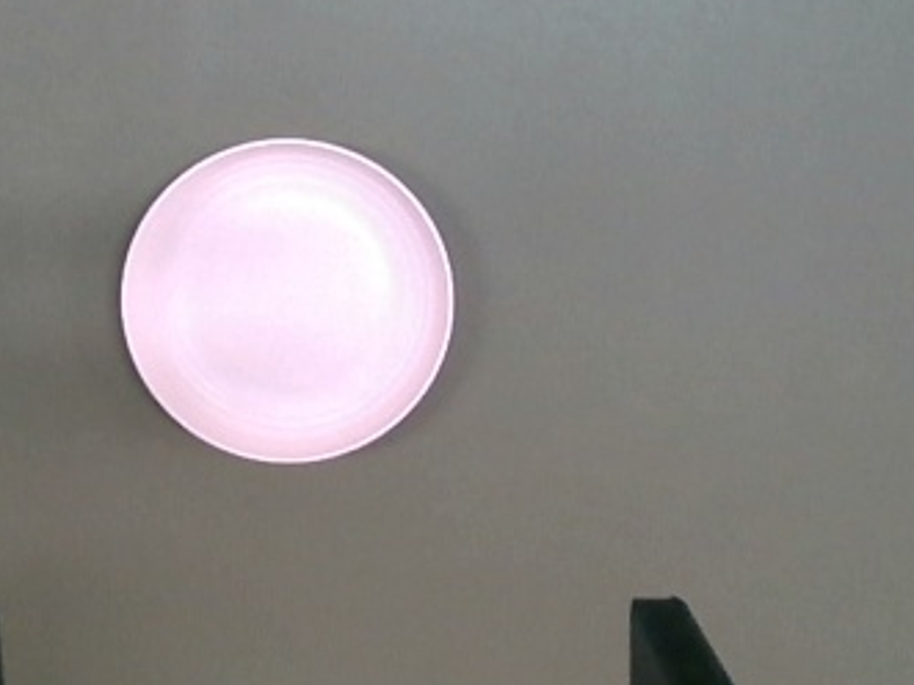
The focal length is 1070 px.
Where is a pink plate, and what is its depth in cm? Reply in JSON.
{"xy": [285, 272], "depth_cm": 64.6}
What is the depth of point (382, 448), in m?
0.672
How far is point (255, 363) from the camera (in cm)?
65.4
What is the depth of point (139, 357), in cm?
63.8
